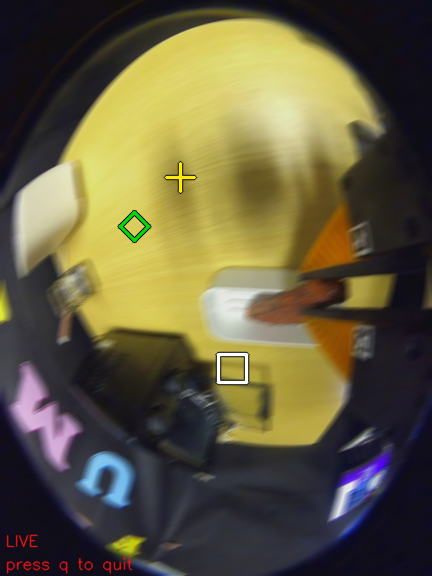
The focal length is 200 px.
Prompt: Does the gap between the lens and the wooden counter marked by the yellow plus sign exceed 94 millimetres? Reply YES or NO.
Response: YES

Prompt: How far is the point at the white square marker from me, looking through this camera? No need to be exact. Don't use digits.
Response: three hundred thirty-eight millimetres

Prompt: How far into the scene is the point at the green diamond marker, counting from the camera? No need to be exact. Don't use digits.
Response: two hundred forty-seven millimetres

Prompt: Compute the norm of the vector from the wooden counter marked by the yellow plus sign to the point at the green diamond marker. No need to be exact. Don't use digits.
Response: one hundred eight millimetres

